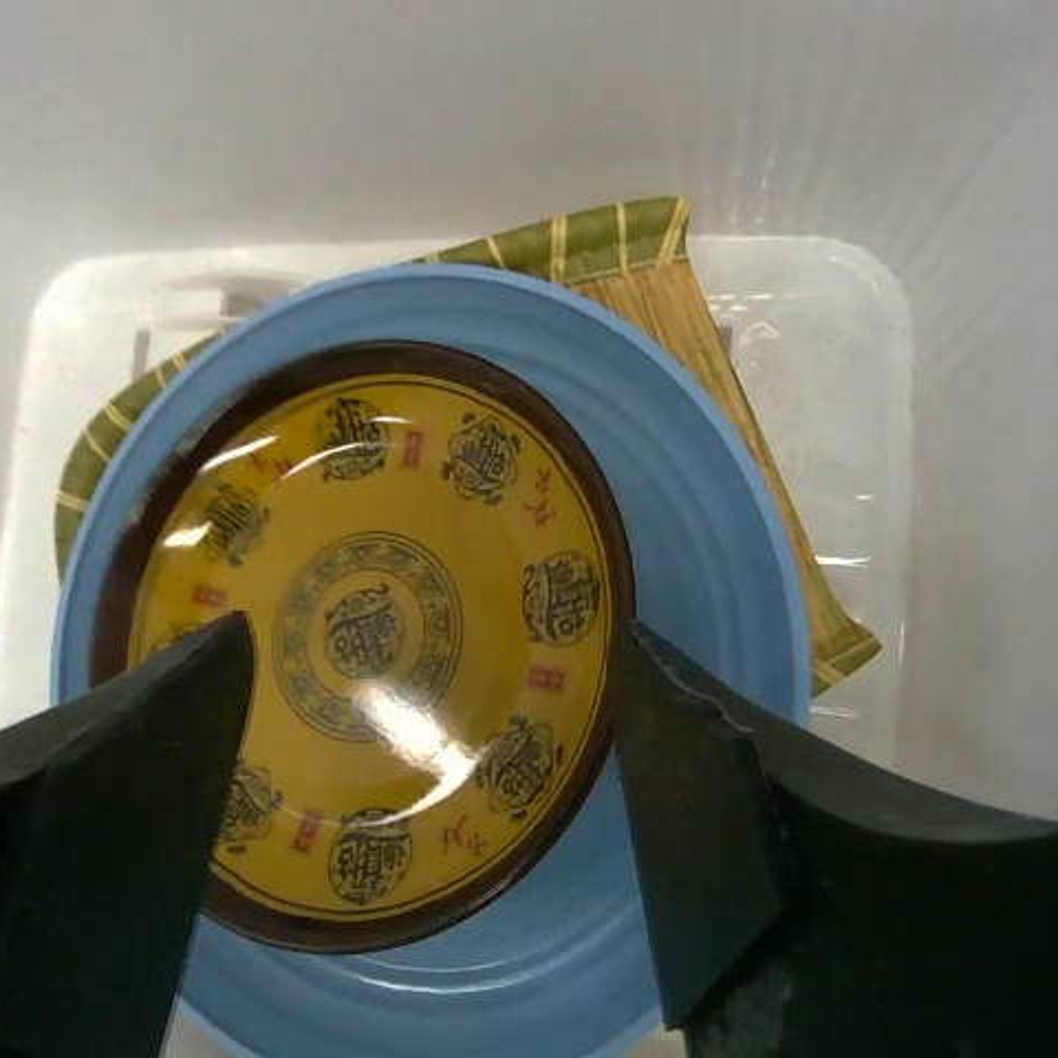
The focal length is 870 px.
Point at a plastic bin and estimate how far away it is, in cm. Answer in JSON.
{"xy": [929, 186], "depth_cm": 19.2}
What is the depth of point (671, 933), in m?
0.106
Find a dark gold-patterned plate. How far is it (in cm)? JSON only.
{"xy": [408, 523], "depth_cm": 21.6}
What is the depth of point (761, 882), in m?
0.074
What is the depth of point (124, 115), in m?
0.230
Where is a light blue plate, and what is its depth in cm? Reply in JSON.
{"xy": [541, 975], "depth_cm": 19.5}
